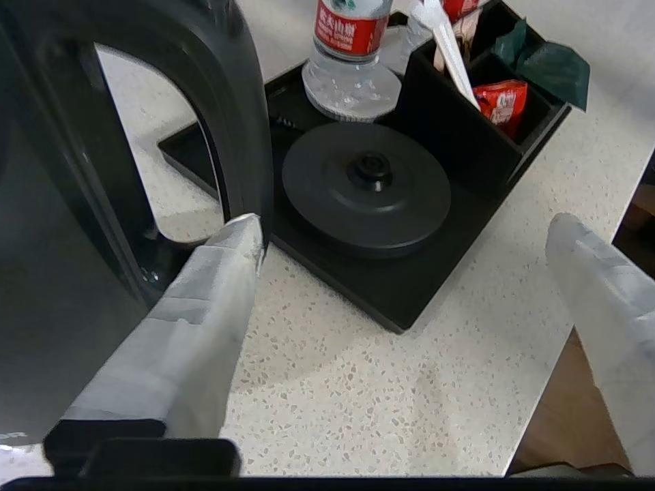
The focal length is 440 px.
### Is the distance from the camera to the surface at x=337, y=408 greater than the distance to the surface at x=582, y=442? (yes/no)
No

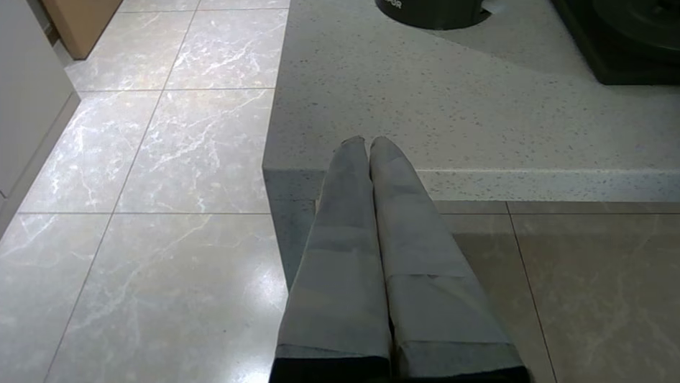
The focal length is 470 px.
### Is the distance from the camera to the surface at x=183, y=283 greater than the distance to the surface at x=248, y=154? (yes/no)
No

